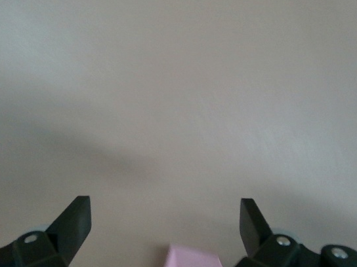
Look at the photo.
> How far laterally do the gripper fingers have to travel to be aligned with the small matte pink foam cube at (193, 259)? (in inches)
right: 1.0 in
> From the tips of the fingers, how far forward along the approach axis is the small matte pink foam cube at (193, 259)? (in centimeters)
roughly 15.3 cm
